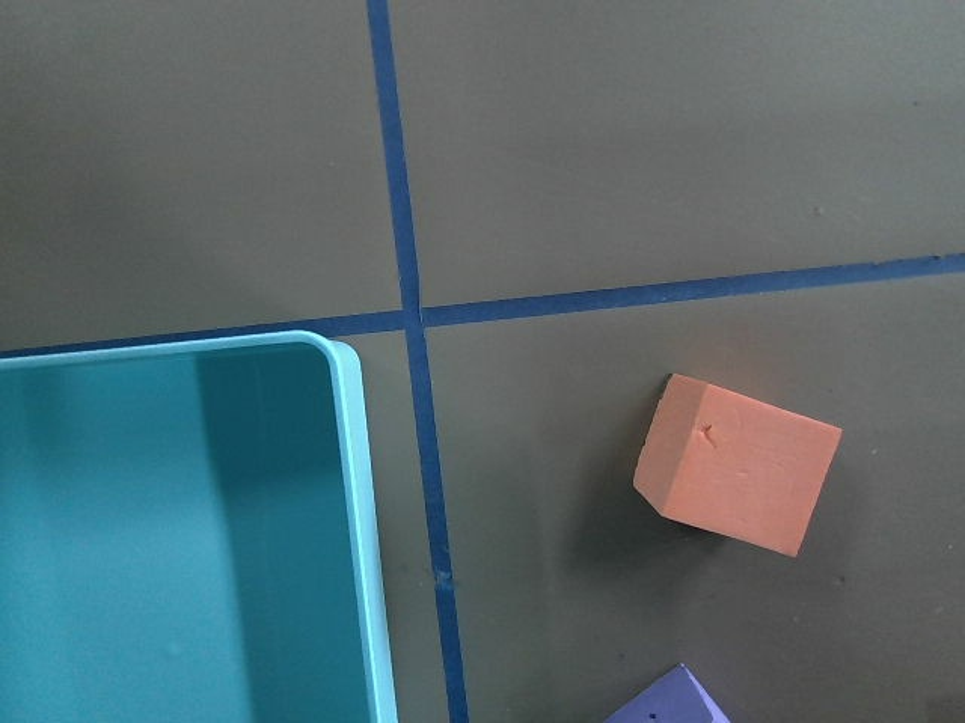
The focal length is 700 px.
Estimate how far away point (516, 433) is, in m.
0.357
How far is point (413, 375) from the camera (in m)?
0.353
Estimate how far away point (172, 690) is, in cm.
36.3
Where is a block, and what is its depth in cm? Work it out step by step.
Pixel: (732, 466)
Endpoints: (646, 436), (818, 495)
Size in pixels = sqrt((818 - 646)^2 + (495 - 436)^2) = 182 px
Real size: about 8.1 cm
Depth = focal length * real size / size in pixels = 700 * 8.1 / 182 = 31.2 cm
